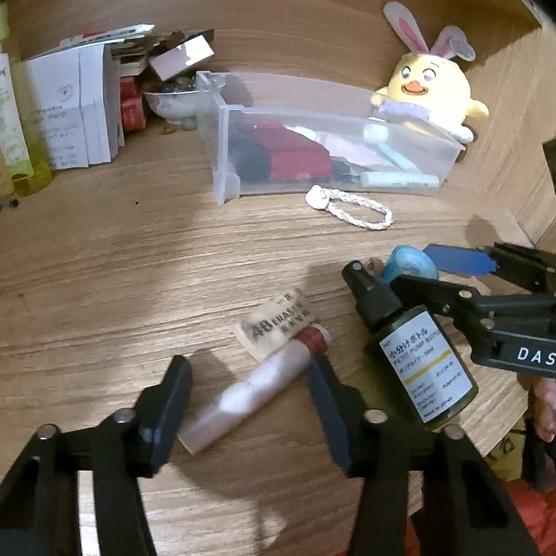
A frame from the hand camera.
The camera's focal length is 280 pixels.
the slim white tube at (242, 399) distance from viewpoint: 4.4 inches
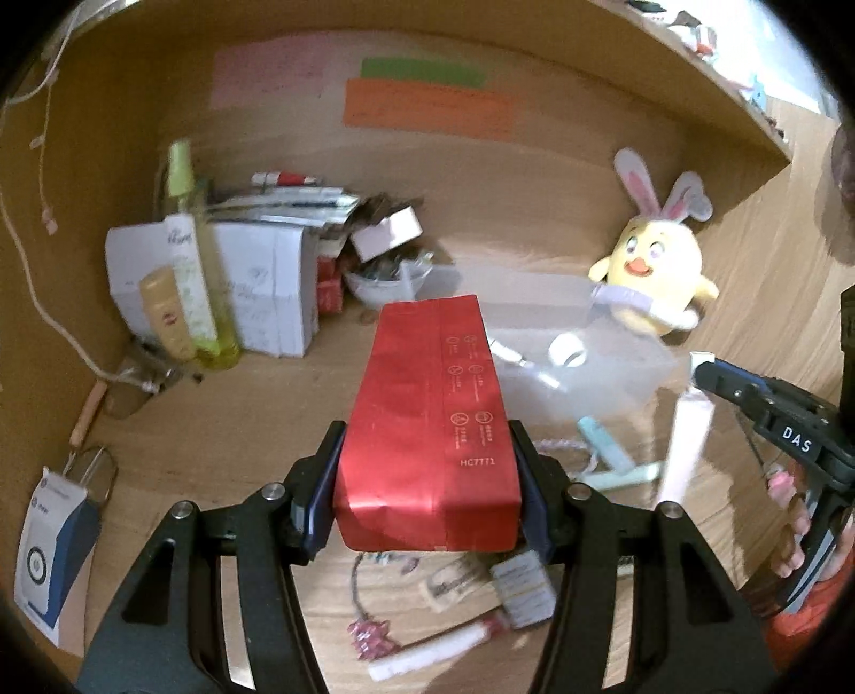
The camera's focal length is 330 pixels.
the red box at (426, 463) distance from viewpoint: 3.6 inches
